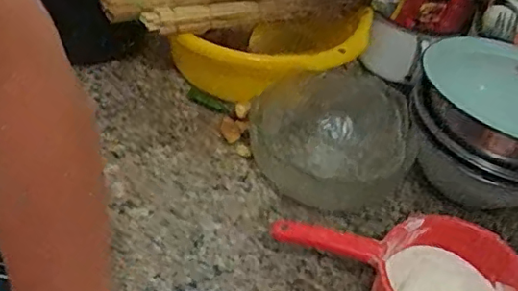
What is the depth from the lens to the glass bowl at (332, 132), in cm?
70.8
